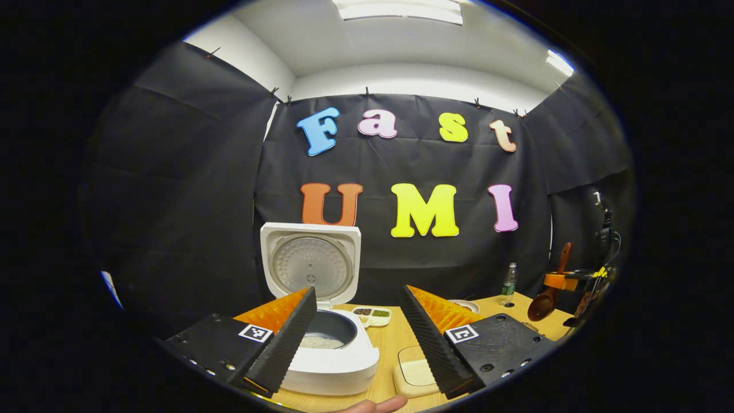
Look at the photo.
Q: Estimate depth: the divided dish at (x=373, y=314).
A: It's 60.4 centimetres away.
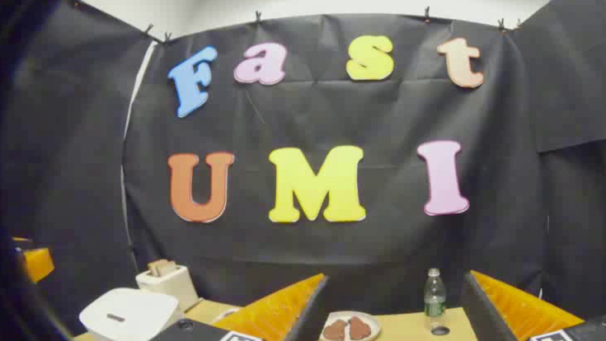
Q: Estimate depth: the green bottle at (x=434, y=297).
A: It's 55.5 centimetres away.
